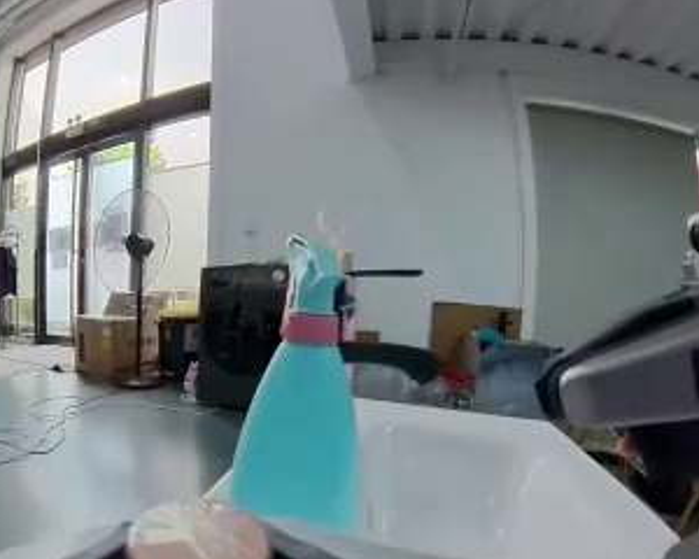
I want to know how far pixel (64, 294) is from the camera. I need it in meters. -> approx. 3.331 m
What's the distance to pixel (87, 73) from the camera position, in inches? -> approx. 138.6 in
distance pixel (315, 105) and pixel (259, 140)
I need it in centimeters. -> approx. 52.0 cm
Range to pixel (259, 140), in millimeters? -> approx. 2847 mm
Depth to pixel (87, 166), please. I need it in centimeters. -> approx. 338.8 cm
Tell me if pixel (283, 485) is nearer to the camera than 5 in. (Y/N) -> N
